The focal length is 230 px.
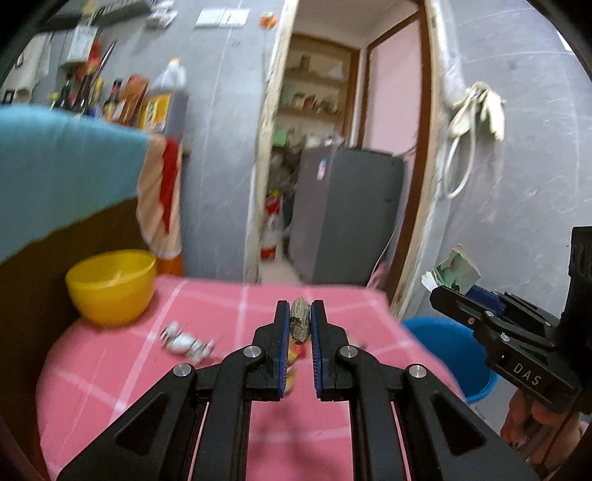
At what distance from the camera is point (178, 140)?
0.461 metres

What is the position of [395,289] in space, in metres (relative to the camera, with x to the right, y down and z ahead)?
(0.485, 0.196, 1.035)

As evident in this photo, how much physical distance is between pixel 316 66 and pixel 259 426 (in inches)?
95.30

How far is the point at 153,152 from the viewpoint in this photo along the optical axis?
1.077 ft

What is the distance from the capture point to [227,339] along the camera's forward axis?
0.834ft

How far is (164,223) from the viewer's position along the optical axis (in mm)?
461

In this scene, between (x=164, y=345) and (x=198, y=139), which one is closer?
(x=164, y=345)

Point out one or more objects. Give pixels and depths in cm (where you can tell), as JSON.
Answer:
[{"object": "yellow bowl", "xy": [111, 285], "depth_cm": 17.7}, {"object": "pink checked worktop", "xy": [111, 370]}, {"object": "crumpled silver wrapper", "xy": [183, 341], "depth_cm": 20.0}]

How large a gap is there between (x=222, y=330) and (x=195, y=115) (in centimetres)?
62.4

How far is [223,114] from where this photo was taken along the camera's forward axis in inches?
22.66

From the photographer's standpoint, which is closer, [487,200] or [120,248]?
[120,248]

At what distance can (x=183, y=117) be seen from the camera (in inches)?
17.76

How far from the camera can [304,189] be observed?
54.95 inches

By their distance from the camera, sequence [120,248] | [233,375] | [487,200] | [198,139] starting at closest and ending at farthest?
[233,375]
[120,248]
[198,139]
[487,200]

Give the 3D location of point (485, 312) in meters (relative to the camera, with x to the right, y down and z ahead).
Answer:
(0.123, 0.041, 0.106)

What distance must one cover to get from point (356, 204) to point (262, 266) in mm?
798

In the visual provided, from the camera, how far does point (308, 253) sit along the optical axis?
4.397ft

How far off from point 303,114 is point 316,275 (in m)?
1.464
